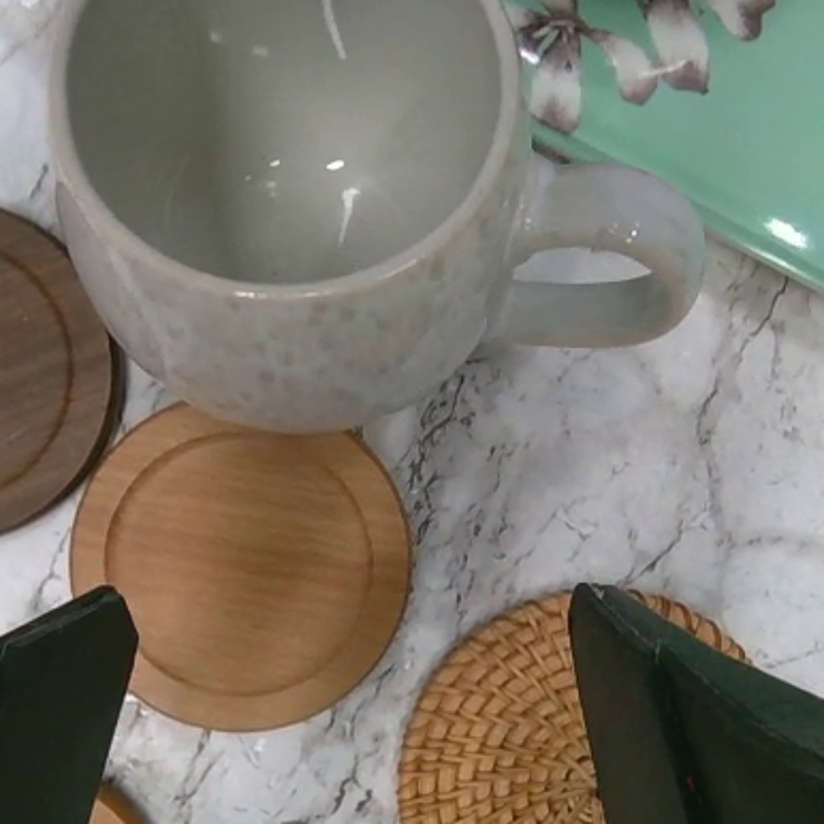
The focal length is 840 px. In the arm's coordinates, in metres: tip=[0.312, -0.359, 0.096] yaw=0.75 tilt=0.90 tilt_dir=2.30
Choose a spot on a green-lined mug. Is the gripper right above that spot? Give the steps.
Green-lined mug: at (308, 199)
Going straight down, the gripper lands at: (353, 576)
Gap right in the image ≈ -0.009 m
Gap up in the image ≈ 0.088 m
Image right, in the arm's axes = (cos(yaw), sin(yaw)) = (cos(0.75), sin(0.75)) = (0.732, 0.682)
Image up, in the arm's axes = (-sin(yaw), cos(yaw)) = (-0.682, 0.732)
Move = gap right · image right + gap up · image up = -0.009 · (0.732, 0.682) + 0.088 · (-0.682, 0.732) = (-0.067, 0.058) m
Goal = tip + move = (0.312, -0.359) + (-0.067, 0.058) = (0.245, -0.301) m
Length of the move = √((-0.067)² + 0.058²) = 0.089 m
Lined up (within 0.02 m)? 0.089 ≥ 0.02, so no
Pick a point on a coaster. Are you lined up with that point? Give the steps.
Coaster: at (250, 547)
Going straight down, the gripper lands at: (353, 576)
Gap right in the image ≈ -0.026 m
Gap up in the image ≈ 0.008 m
Image right, in the arm's axes = (cos(yaw), sin(yaw)) = (cos(0.75), sin(0.75)) = (0.732, 0.682)
Image up, in the arm's axes = (-sin(yaw), cos(yaw)) = (-0.682, 0.732)
Move = gap right · image right + gap up · image up = -0.026 · (0.732, 0.682) + 0.008 · (-0.682, 0.732) = (-0.024, -0.012) m
Goal = tip + move = (0.312, -0.359) + (-0.024, -0.012) = (0.288, -0.371) m
Length of the move = √((-0.024)² + (-0.012)²) = 0.027 m
Lined up (within 0.02 m)? 0.027 ≥ 0.02, so no
